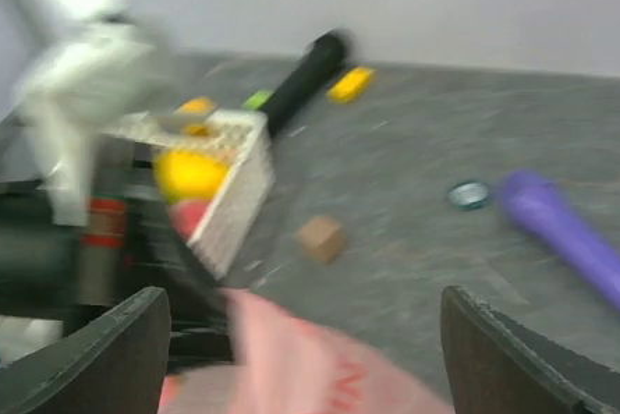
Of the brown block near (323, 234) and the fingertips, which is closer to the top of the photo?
The brown block near (323, 234).
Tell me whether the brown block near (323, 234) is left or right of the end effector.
Right.
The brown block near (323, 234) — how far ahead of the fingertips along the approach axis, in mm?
About 274 millimetres.
